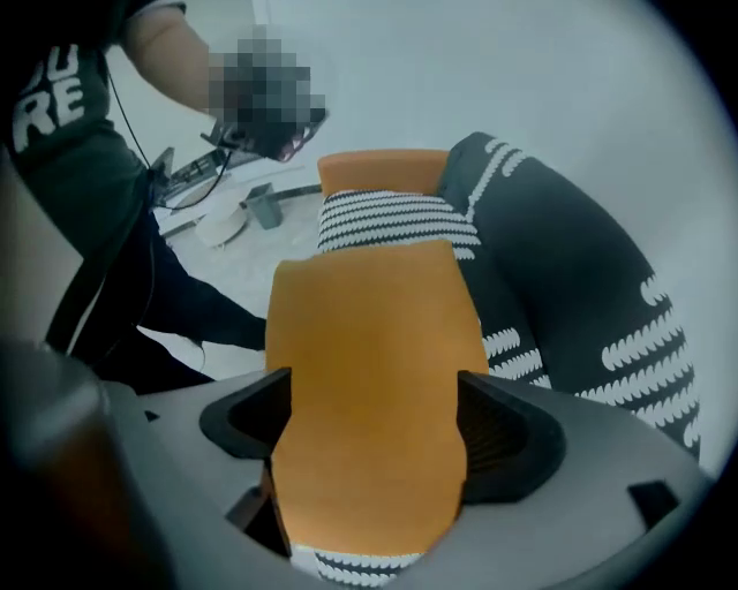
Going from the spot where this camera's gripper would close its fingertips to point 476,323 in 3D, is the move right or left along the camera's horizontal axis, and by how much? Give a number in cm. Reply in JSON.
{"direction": "right", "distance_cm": 16.8}

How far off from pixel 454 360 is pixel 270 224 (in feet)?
4.130

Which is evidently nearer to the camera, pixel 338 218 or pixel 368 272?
pixel 368 272

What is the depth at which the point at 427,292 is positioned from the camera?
0.262 m

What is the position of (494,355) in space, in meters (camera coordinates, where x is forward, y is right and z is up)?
(0.304, 0.253, -0.131)

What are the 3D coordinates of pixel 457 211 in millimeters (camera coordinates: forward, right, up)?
(583, 323, 304)

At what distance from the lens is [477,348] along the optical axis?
0.222 metres

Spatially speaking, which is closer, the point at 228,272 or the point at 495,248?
the point at 495,248

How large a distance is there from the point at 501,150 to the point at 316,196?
132.3cm

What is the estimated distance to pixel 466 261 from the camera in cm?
44.6

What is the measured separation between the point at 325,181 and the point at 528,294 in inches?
29.74

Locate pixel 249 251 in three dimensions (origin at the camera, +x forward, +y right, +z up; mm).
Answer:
(964, -774, 257)

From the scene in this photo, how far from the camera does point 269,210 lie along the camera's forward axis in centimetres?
94.1

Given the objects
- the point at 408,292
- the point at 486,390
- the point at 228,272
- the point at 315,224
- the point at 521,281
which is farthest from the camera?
the point at 315,224

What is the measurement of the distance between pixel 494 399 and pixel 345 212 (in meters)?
0.626

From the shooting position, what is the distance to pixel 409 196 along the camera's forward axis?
0.634 meters

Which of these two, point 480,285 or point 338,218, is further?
point 338,218

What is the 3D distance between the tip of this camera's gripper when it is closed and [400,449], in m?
0.161

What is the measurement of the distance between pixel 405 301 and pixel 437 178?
2.102 feet

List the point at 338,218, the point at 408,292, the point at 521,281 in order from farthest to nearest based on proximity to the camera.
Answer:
the point at 338,218 → the point at 521,281 → the point at 408,292

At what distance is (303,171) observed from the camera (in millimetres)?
1169

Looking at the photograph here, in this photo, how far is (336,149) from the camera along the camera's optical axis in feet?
3.506

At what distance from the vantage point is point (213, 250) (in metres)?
0.977

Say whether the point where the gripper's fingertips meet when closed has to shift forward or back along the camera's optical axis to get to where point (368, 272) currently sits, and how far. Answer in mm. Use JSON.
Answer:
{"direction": "forward", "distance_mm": 174}

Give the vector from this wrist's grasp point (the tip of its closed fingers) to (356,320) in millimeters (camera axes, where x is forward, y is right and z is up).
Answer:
(139, -13, 12)

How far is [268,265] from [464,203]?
100.5 cm

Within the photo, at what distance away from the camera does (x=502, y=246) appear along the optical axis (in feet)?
1.381
